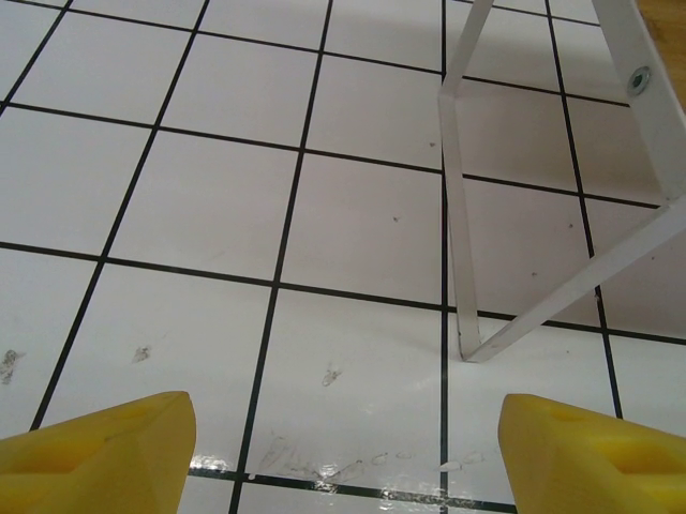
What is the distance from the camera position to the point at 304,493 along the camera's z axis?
20.1 centimetres

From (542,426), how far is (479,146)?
10.51 inches

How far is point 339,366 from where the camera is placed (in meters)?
0.229

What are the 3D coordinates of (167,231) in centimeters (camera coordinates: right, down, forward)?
(-10.3, -1.7, 25.2)

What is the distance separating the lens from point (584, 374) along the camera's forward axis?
0.241 m

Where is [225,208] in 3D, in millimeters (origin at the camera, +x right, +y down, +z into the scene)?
(-72, -32, 263)

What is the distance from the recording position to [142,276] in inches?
9.37

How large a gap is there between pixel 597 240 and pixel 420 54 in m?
0.199

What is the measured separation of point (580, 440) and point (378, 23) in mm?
369

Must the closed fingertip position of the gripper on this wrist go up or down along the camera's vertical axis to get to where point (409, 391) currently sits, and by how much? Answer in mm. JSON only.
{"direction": "down", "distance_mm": 37}

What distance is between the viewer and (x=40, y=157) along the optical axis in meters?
0.264

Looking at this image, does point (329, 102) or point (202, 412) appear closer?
point (202, 412)

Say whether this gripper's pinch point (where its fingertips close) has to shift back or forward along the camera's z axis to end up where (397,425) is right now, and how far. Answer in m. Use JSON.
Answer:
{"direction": "forward", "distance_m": 0.125}

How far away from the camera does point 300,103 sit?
1.009 feet

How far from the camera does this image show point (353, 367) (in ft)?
0.751

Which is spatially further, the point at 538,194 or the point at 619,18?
the point at 538,194

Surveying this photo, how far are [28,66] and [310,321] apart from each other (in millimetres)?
272

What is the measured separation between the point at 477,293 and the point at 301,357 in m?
0.112

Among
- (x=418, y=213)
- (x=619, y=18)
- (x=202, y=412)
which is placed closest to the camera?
(x=619, y=18)

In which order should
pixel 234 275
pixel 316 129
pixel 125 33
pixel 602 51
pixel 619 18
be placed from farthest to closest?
1. pixel 602 51
2. pixel 125 33
3. pixel 316 129
4. pixel 234 275
5. pixel 619 18

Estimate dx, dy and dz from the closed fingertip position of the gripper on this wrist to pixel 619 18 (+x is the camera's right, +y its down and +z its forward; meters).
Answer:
(0.083, -0.107, 0.033)

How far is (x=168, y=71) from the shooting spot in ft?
1.009

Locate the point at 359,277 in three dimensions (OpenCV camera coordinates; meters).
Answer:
(0.011, 0.011, 0.253)

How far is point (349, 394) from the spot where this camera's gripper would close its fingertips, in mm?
134

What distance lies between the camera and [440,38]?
1.172 ft

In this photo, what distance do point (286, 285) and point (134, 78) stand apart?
19.4 centimetres

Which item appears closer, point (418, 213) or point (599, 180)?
point (418, 213)
